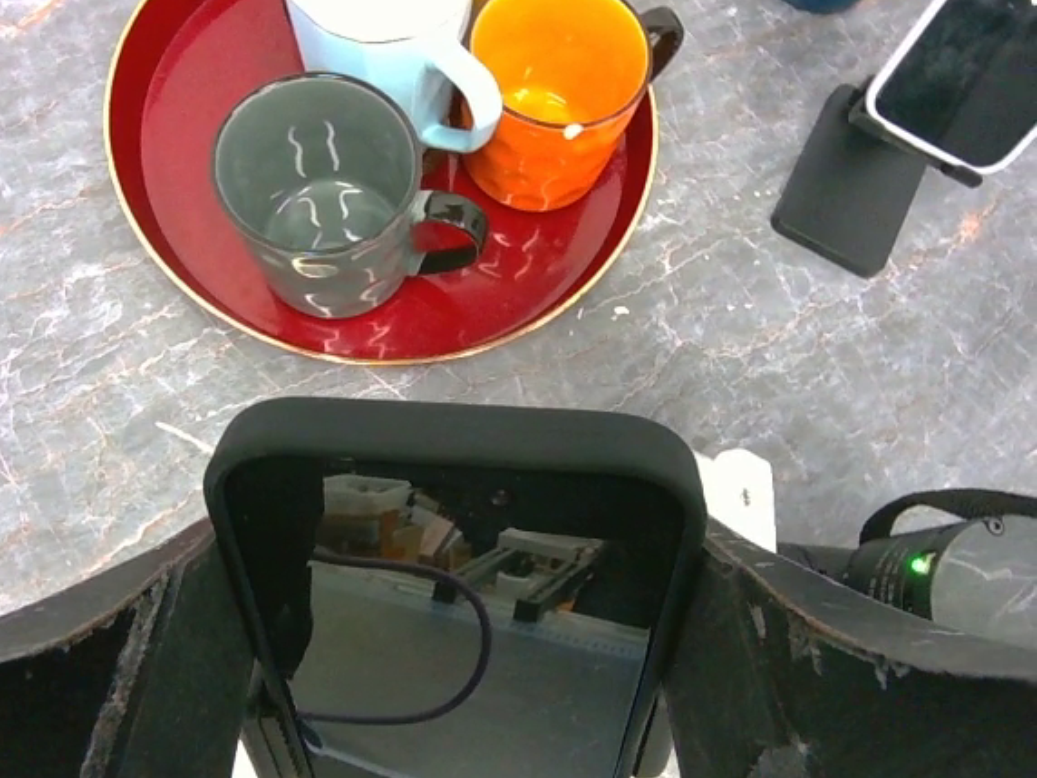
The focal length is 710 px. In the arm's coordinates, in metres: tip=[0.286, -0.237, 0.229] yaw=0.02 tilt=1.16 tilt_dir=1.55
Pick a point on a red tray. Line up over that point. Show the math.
Red tray: pixel (205, 42)
Going straight down, the gripper lands at: (459, 506)
Gap right in the picture ≈ -0.135 m
Gap up in the picture ≈ 0.308 m
Picture right, in the arm's axes = (cos(yaw), sin(yaw)) = (cos(0.02), sin(0.02)) = (1.000, 0.020)
Picture up, in the arm's axes = (-sin(yaw), cos(yaw)) = (-0.020, 1.000)
Move = gap right × picture right + gap up × picture up = -0.135 × (1.000, 0.020) + 0.308 × (-0.020, 1.000) = (-0.141, 0.305) m
Target = tip + move = (0.286, -0.237) + (-0.141, 0.305) = (0.145, 0.068) m
Distance to move = √((-0.141)² + 0.305²) = 0.336 m
Already lined up (within 0.02 m)? 0.336 ≥ 0.02, so no
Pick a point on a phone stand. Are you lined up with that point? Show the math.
Phone stand: pixel (849, 193)
Going straight down, the gripper lands at: (459, 506)
Gap right in the picture ≈ 0.249 m
Gap up in the picture ≈ 0.220 m
Picture right, in the arm's axes = (cos(yaw), sin(yaw)) = (cos(0.02), sin(0.02)) = (1.000, 0.020)
Picture up, in the arm's axes = (-sin(yaw), cos(yaw)) = (-0.020, 1.000)
Move = gap right × picture right + gap up × picture up = 0.249 × (1.000, 0.020) + 0.220 × (-0.020, 1.000) = (0.245, 0.225) m
Target = tip + move = (0.286, -0.237) + (0.245, 0.225) = (0.531, -0.012) m
Distance to move = √(0.245² + 0.225²) = 0.333 m
Lined up (within 0.02 m)? 0.333 ≥ 0.02, so no
